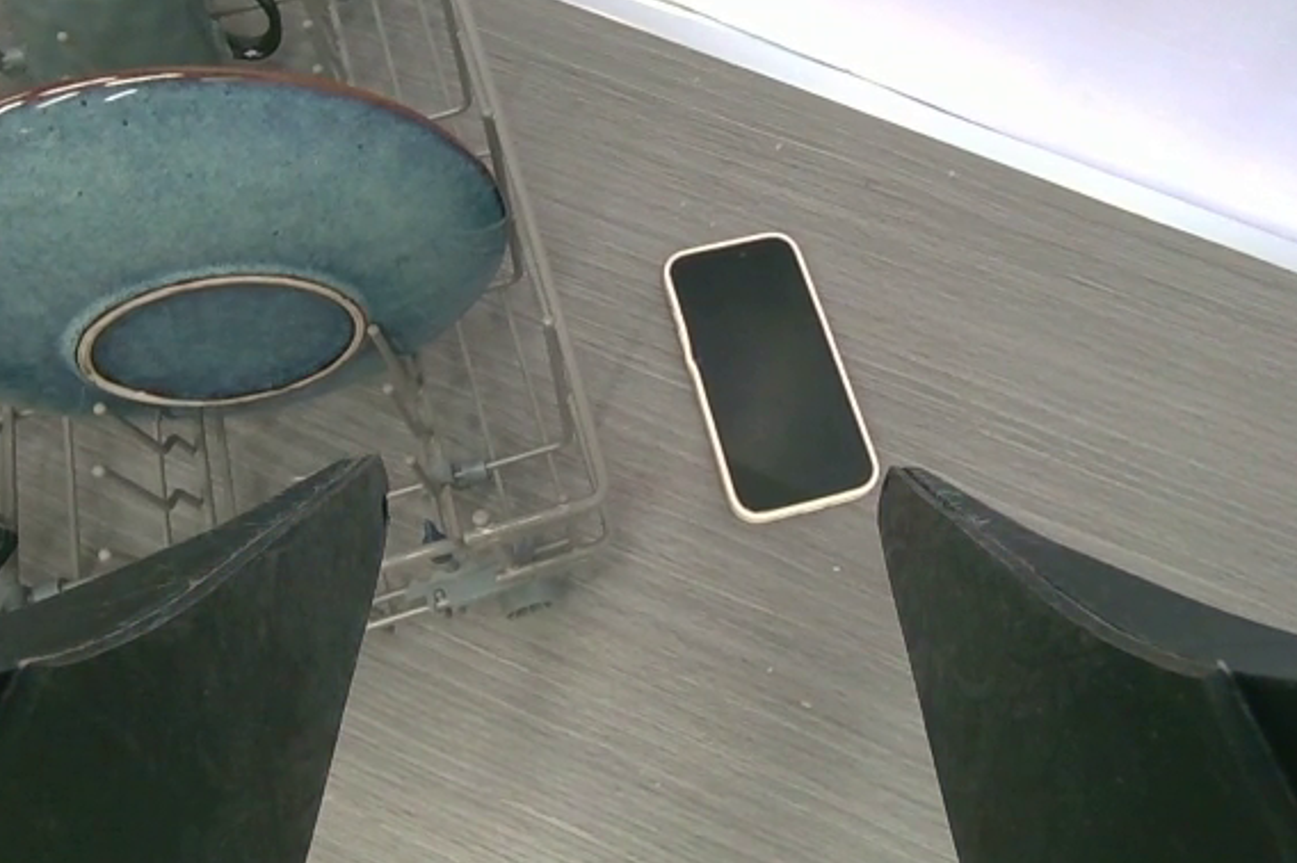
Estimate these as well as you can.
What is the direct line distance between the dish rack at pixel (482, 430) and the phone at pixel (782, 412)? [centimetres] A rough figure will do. Approx. 15 centimetres
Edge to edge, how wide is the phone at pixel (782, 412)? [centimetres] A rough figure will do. Approx. 8 centimetres
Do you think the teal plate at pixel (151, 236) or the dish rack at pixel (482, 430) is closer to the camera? The teal plate
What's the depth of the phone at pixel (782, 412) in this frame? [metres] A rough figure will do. Approx. 0.45 metres
